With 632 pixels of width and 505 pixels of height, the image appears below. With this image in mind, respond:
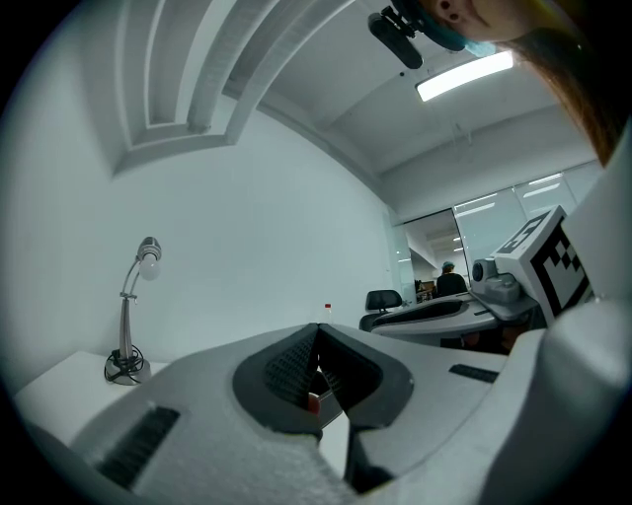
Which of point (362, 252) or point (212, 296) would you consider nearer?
point (212, 296)

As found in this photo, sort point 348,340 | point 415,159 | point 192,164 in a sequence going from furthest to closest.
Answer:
point 415,159 → point 192,164 → point 348,340

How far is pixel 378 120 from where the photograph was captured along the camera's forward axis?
5.710 ft

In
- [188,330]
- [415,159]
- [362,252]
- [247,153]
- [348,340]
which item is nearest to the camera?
[348,340]

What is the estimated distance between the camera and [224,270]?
580 mm

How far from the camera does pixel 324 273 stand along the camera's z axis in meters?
0.974

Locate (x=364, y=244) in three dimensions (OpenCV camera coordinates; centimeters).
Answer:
(48.1, -7.9, 144.4)

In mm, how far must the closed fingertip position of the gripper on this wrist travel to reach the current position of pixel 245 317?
624

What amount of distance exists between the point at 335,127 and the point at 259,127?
5.264 ft

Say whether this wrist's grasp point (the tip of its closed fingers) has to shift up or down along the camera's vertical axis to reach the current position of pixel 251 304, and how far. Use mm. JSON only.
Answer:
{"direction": "down", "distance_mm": 185}

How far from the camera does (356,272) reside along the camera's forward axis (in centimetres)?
123.6

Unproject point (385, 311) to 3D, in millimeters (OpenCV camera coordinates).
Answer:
(637, 550, 1253)

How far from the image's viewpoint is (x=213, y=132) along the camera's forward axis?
63.2 cm

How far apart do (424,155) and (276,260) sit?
3305 mm

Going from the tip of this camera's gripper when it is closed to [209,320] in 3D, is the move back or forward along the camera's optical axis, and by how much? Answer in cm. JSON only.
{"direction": "forward", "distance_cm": 38.1}

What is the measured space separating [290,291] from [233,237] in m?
0.399

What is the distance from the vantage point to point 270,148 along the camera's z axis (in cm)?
90.1

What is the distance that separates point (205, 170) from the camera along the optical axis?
1.934 ft

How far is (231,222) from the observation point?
25.31 inches

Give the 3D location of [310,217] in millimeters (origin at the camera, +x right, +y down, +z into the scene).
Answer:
(-42, -239, 1010)

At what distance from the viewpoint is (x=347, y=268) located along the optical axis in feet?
3.770

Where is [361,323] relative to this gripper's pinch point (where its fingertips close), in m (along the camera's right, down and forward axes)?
(0.356, 0.521, 0.996)

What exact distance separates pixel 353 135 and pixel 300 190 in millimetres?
1924

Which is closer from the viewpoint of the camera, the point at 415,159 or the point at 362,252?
the point at 362,252

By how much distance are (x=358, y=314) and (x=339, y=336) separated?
118.9 cm

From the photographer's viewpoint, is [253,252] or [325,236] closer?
[253,252]

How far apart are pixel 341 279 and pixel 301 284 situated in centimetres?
36.0
